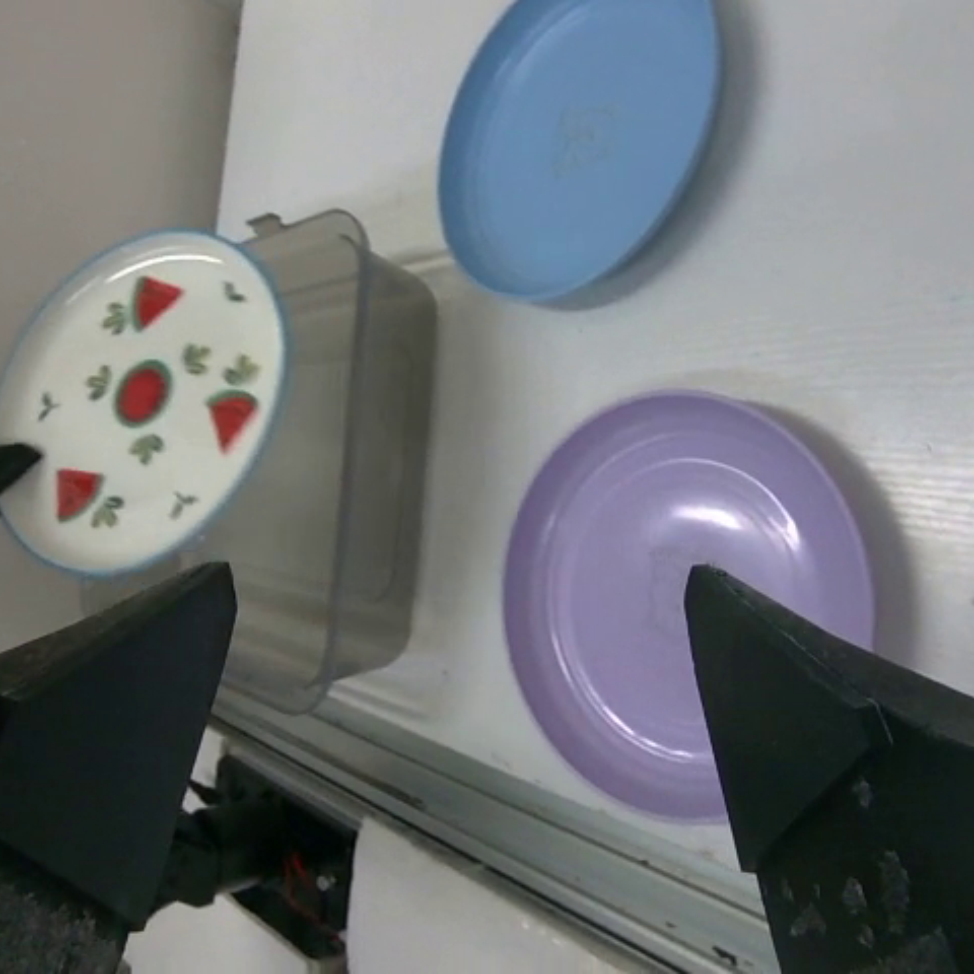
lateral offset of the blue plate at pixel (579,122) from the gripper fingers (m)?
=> right: 0.057
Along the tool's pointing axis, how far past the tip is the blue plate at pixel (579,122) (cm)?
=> 37.7
